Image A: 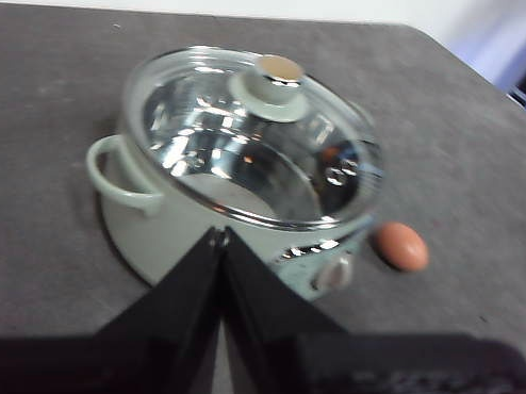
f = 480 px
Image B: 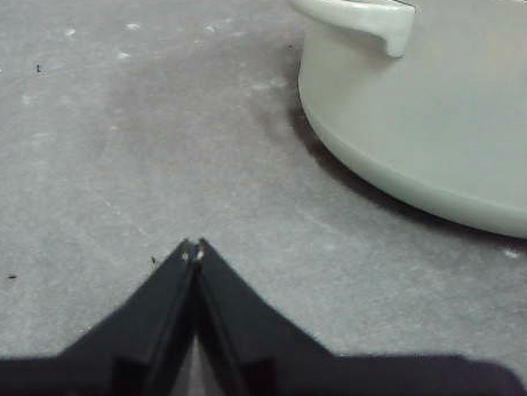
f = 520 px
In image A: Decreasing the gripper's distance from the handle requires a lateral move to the left.
